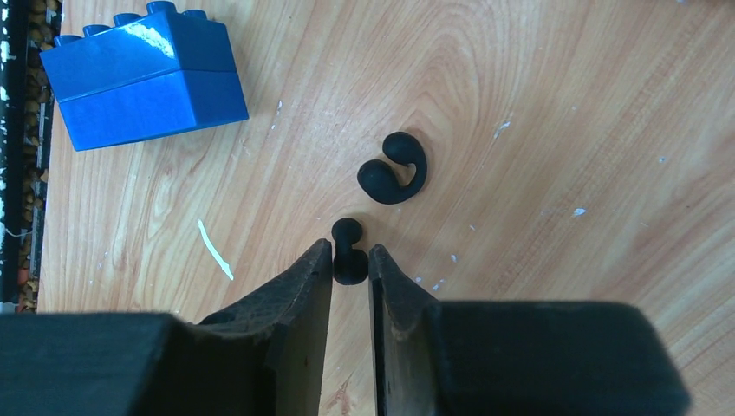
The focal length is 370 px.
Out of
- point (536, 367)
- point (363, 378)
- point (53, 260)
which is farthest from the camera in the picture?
point (53, 260)

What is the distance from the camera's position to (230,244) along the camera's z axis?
18.2 centimetres

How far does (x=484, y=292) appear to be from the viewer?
14.9 centimetres

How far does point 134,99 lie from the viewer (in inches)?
5.25

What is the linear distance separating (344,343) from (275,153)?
0.10m

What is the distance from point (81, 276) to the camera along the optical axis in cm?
22.5

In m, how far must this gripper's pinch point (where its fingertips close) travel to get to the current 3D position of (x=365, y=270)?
0.01

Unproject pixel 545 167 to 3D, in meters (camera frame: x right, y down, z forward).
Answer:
(0.063, -0.013, 0.129)

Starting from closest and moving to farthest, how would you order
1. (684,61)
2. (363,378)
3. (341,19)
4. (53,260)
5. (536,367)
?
(536,367) → (684,61) → (341,19) → (363,378) → (53,260)

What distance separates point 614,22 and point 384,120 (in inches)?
3.05

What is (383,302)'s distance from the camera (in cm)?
8.9

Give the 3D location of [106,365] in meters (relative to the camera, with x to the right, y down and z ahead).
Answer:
(-0.022, 0.014, 0.031)

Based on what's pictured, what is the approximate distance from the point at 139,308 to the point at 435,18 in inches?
8.63

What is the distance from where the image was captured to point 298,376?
0.08 m

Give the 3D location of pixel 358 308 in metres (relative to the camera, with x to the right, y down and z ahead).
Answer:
(-0.002, 0.047, 0.170)

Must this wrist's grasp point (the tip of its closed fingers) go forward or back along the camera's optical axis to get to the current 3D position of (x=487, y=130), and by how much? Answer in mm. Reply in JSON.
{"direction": "back", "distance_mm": 18}

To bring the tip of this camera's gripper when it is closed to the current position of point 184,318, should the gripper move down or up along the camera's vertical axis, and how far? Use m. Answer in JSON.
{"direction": "down", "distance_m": 0.045}

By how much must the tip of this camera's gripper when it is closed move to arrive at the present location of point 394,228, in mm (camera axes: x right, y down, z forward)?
(19, -9, 3)

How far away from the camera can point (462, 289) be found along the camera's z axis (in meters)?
0.15

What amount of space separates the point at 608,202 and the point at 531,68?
52 millimetres

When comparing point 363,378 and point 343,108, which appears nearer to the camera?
point 343,108

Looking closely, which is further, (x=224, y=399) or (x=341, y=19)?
(x=341, y=19)

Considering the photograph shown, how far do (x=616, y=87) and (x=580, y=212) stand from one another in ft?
0.14

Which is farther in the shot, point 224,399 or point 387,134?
point 387,134

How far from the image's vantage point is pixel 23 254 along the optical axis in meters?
0.25

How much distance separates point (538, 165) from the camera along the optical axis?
0.13 meters

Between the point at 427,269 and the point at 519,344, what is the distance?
0.12m
